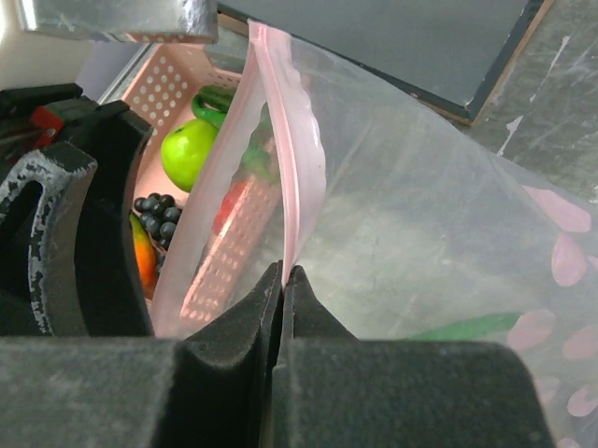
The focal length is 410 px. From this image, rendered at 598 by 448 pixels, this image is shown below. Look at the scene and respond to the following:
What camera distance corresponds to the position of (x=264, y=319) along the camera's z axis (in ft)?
0.298

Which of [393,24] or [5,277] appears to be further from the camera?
[393,24]

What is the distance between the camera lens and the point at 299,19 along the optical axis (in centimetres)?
22.9

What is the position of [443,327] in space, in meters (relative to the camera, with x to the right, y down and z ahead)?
(0.098, 0.070, 0.274)

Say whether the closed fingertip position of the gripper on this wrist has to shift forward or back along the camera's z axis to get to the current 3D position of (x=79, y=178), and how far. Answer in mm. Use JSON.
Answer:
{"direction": "back", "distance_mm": 52}

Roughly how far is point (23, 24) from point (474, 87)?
0.584ft

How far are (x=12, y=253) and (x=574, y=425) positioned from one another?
36.7cm

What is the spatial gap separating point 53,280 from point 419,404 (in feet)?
0.344

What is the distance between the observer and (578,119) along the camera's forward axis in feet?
1.306

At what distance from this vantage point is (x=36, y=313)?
10.4 cm

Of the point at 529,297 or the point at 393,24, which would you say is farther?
the point at 529,297

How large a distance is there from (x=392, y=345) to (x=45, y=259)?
9.6 cm

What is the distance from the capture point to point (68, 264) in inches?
4.39

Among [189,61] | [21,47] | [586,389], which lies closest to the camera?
[21,47]

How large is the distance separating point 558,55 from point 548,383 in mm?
338

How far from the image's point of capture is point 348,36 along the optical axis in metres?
0.217

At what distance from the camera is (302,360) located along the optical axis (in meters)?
0.032

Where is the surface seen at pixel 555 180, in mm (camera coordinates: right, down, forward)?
(246, -42, 384)

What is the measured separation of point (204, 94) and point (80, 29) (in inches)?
17.23

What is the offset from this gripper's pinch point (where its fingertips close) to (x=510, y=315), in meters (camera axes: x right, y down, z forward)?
(0.155, 0.047, 0.135)

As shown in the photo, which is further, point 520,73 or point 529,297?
point 520,73

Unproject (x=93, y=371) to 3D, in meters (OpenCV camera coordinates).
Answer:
(-0.016, 0.012, 0.032)

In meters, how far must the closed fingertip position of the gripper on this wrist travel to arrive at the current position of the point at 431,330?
0.164

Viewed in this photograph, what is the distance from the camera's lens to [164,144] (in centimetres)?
43.5

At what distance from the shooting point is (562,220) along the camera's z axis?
0.313 m

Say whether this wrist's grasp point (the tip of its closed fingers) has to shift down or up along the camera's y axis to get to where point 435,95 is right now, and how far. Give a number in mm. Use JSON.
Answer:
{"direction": "up", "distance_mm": 82}

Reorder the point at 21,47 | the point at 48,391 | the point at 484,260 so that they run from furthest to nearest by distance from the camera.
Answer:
the point at 484,260, the point at 21,47, the point at 48,391
